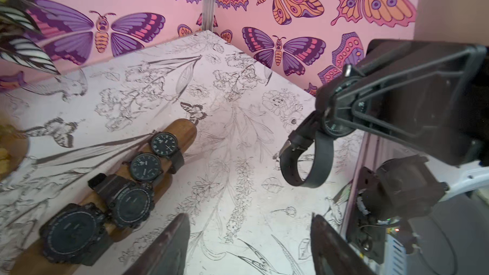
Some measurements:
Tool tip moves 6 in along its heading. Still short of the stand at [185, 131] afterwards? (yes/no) yes
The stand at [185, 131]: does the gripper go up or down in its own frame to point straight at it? down
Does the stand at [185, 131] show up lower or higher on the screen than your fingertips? higher
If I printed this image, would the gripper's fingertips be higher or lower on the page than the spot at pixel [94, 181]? lower
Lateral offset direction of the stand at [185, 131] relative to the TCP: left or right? left
